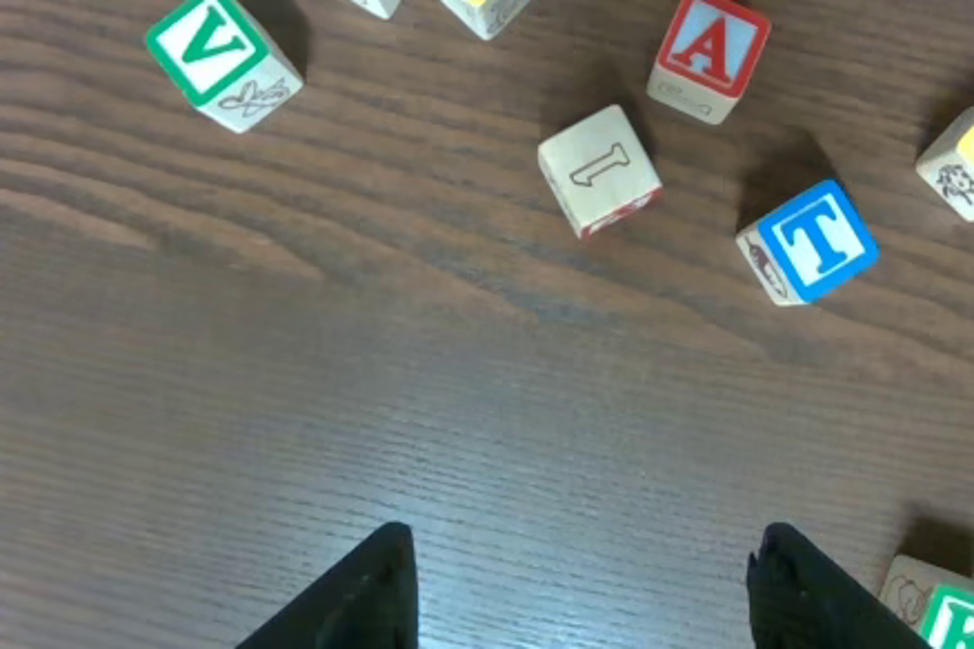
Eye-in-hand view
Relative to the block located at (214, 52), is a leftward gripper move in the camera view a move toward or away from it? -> toward
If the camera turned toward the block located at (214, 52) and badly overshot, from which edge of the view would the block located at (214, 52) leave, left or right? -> right
